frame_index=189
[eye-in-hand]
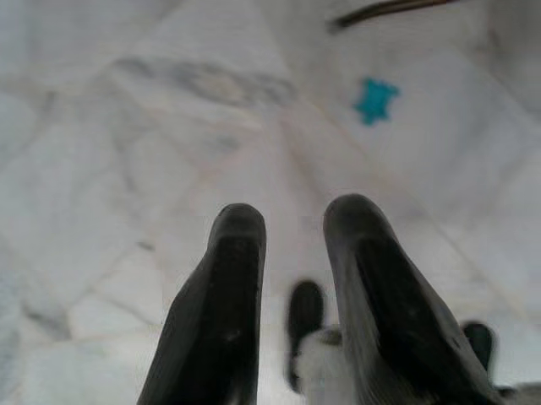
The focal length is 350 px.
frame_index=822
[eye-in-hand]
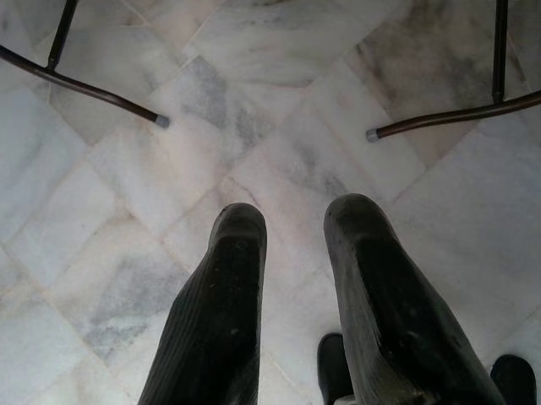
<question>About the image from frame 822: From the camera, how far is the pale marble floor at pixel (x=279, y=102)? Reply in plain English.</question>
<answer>Estimated at 76.2 cm.</answer>
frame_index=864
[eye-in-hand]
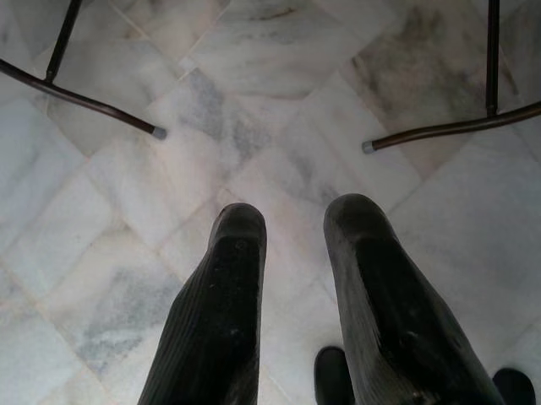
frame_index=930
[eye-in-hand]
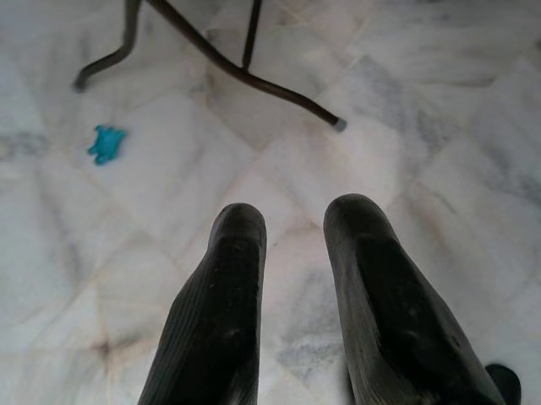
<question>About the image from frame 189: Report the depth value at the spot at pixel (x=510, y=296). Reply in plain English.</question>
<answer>62.9 cm or so.</answer>
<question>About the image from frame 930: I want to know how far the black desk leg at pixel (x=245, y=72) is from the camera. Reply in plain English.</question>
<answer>Around 62.3 cm.</answer>
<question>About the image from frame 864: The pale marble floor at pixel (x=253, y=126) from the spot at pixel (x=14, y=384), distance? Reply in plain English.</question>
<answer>My estimate is 71.8 cm.</answer>
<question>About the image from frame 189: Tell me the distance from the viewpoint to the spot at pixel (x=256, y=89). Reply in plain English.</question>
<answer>Around 68.4 cm.</answer>
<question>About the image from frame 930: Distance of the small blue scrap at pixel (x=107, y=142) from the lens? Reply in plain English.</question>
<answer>The depth is 77.2 cm.</answer>
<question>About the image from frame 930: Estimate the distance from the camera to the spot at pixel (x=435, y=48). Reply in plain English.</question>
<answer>Roughly 81.4 cm.</answer>
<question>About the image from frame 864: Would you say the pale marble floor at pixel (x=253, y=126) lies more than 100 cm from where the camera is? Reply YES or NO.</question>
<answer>NO.</answer>
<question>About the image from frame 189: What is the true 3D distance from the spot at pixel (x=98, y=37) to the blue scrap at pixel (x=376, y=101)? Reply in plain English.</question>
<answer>My estimate is 66.8 cm.</answer>
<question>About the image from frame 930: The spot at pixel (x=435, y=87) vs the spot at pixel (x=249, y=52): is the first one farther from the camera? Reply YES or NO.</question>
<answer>YES.</answer>
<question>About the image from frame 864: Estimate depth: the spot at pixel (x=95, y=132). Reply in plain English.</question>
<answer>About 80.0 cm from the camera.</answer>
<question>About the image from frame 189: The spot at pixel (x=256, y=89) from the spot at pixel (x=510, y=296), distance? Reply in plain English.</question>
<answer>~62.4 cm</answer>
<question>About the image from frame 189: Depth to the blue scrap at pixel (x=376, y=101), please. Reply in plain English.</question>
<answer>I'd estimate 65.9 cm.</answer>
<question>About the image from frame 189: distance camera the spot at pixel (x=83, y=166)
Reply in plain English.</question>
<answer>Looks like 74.1 cm.</answer>
